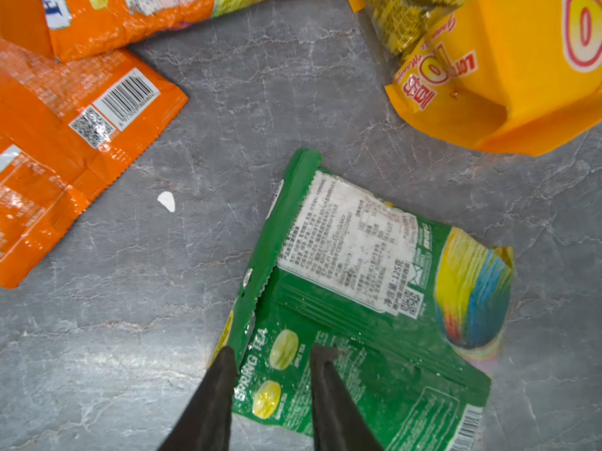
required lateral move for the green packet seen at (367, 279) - Right
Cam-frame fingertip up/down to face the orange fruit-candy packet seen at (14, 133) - Up
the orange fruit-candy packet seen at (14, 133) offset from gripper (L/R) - Left: 12.1 cm
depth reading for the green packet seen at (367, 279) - 12.7 cm
